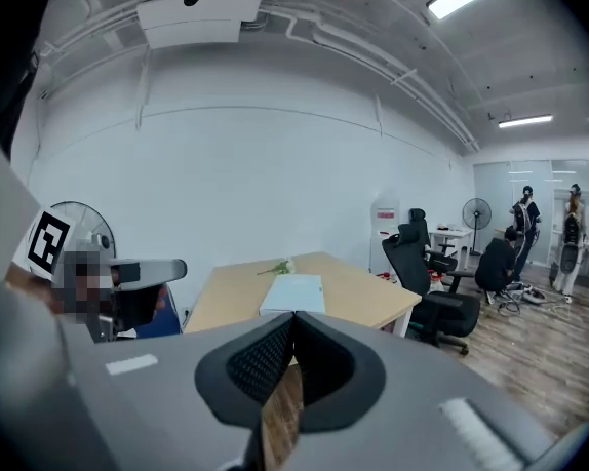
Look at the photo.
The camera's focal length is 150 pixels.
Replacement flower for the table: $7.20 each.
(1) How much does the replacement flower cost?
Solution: $7.20 each
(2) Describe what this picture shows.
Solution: A wide-angle view of a white-walled room shows a gripper in front of a light wooden table with a pale flat object and a flower on it, with office chairs, fans and people in the background.
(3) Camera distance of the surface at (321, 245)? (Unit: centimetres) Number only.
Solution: 144
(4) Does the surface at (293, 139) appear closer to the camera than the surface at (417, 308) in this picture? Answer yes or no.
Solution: No
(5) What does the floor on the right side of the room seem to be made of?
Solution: The floor seems to be made of wood or wood-look planks.
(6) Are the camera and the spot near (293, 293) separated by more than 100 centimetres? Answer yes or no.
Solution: No
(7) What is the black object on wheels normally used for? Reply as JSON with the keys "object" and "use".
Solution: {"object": "office chair", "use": "sitting on, usually while working at a desk"}
